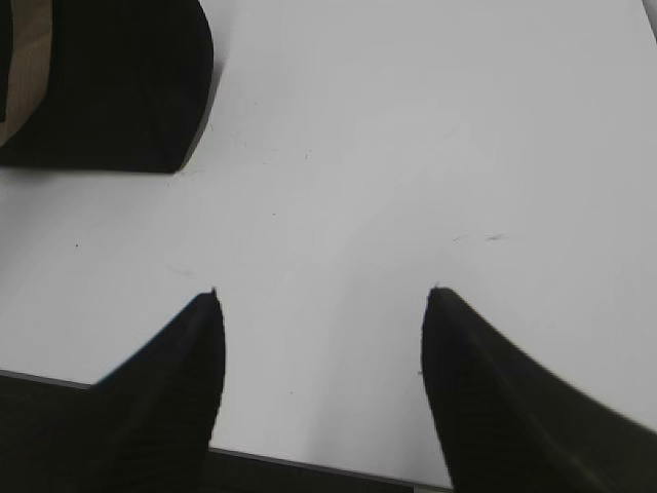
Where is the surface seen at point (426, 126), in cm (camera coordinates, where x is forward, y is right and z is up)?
(46.3, 8.8, 9.3)

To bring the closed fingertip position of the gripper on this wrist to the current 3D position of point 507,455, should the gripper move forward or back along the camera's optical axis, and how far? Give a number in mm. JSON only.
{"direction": "back", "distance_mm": 47}

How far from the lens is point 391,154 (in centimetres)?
44.9

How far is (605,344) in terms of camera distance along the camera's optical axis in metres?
0.35

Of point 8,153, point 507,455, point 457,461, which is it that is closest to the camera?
point 507,455

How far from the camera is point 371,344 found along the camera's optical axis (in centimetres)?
36.3

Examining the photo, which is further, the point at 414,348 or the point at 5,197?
the point at 5,197

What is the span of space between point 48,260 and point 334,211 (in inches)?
9.18

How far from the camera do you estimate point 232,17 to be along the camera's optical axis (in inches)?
21.97

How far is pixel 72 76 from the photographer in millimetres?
381

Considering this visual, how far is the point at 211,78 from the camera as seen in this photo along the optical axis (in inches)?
19.99

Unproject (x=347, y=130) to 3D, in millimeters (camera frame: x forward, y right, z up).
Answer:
(466, 15, 90)

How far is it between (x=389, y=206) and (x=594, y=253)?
0.525ft

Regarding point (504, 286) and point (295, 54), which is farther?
point (295, 54)

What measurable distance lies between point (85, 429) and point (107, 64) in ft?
1.20

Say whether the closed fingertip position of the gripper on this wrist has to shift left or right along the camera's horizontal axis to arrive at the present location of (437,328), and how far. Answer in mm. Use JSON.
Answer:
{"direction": "right", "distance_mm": 24}

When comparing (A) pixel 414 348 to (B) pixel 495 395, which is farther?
(A) pixel 414 348

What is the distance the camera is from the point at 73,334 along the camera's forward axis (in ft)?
1.23

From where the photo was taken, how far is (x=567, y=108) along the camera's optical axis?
0.47 meters

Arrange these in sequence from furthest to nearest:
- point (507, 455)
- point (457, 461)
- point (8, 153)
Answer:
point (8, 153)
point (457, 461)
point (507, 455)

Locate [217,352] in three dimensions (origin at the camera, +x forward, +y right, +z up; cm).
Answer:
(11.1, -2.5, -2.7)

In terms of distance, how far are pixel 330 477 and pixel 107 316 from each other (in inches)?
7.86

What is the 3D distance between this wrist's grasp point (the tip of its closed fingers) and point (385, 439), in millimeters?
242

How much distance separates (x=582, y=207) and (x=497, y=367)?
370 mm

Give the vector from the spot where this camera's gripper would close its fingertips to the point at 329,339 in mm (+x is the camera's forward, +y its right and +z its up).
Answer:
(245, 0, -56)

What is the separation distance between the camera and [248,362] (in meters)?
0.36

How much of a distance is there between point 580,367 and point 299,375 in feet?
0.63
